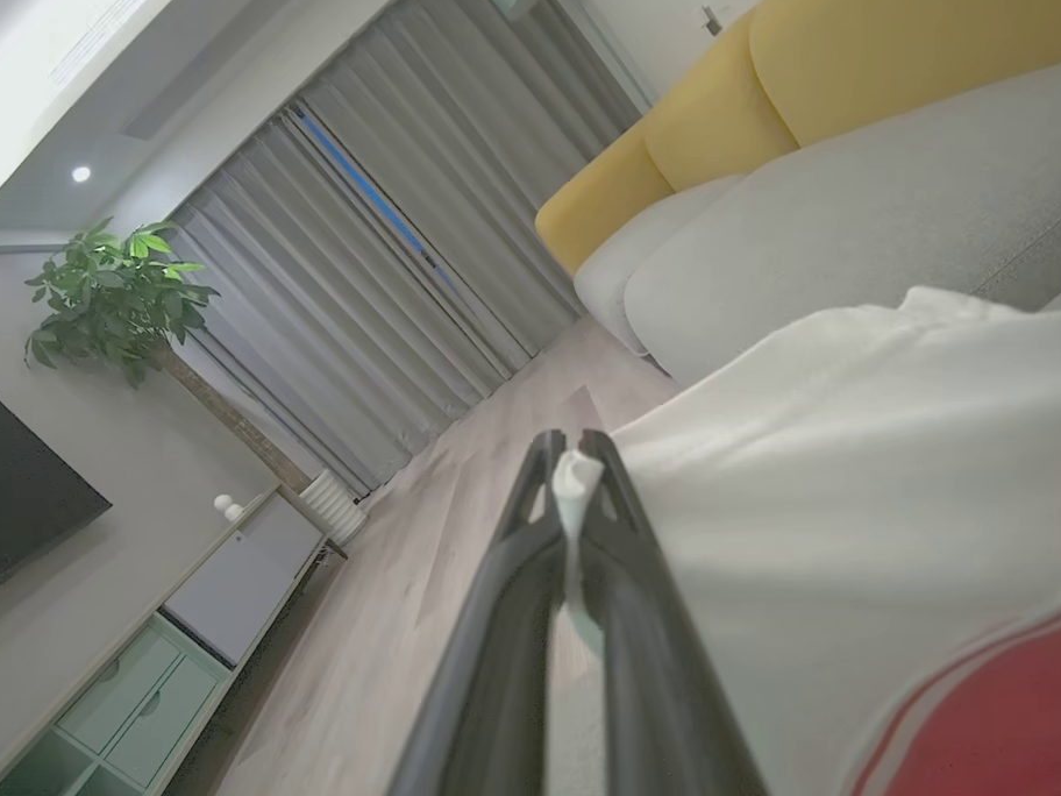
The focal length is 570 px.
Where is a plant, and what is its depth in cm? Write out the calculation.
Location: (122, 297)
Endpoints: (43, 363), (167, 261)
Apparent size = sqrt((167 - 43)^2 + (363 - 261)^2) = 161 px
Physical size: about 71.0 cm
Depth = focal length * physical size / apparent size = 570 * 71.0 / 161 = 251.4 cm
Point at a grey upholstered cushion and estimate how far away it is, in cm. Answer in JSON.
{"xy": [970, 198], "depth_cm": 50.8}
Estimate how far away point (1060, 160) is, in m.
0.47
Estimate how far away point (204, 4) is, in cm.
257.2
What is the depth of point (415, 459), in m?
3.64
